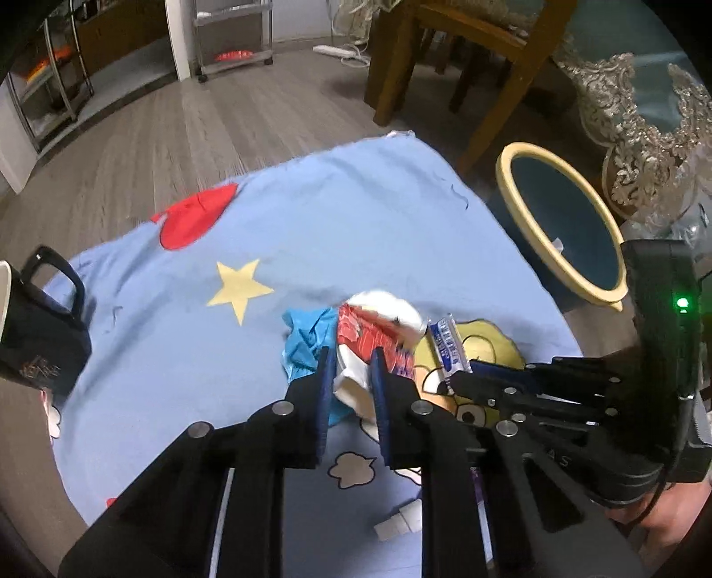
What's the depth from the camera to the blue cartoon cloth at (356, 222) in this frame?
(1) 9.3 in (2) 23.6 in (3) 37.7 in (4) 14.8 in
1

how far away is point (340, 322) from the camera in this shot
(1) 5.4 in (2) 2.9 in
1

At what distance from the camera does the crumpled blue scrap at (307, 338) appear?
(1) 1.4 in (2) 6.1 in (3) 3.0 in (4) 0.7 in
2

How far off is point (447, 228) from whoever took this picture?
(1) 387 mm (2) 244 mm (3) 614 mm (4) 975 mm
2

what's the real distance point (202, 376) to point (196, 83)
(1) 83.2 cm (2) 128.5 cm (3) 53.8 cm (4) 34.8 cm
2

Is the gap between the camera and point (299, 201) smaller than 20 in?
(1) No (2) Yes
2

